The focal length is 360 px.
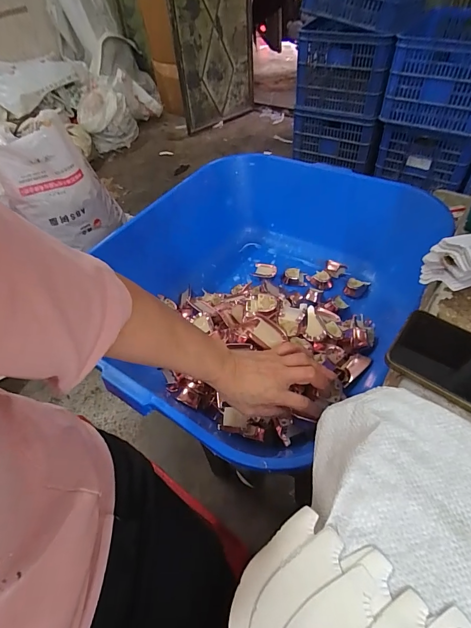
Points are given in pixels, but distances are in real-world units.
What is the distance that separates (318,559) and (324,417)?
4.84 inches

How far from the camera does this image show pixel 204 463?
97.1 cm

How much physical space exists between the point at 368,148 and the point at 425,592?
1.971m

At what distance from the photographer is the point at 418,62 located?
147.7cm

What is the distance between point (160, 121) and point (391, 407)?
8.563ft

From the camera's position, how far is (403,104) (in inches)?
62.93

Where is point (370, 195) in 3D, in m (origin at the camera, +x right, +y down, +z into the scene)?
(0.280, -0.245, 0.735)

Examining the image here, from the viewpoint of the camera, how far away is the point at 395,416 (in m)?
0.297

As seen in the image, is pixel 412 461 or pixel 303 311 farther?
pixel 303 311

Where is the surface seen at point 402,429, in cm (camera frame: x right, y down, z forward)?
(13.6, 9.4, 28.9)

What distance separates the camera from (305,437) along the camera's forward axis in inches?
17.56

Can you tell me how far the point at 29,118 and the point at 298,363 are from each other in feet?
7.694

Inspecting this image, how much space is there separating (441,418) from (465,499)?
0.060m

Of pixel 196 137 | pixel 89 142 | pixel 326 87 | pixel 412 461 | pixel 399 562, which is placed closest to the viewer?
pixel 399 562

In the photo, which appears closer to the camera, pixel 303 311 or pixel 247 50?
pixel 303 311

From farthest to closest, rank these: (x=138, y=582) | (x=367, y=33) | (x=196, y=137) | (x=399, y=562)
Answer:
(x=196, y=137) → (x=367, y=33) → (x=138, y=582) → (x=399, y=562)

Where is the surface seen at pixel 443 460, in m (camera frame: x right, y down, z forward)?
(0.159, 0.112, 0.272)

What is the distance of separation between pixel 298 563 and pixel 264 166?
769mm

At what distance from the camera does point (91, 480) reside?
29.5cm

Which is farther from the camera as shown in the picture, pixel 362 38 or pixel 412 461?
pixel 362 38

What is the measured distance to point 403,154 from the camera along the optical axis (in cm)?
174.8

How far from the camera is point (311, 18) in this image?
1.666 metres

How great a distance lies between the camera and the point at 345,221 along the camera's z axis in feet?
2.578
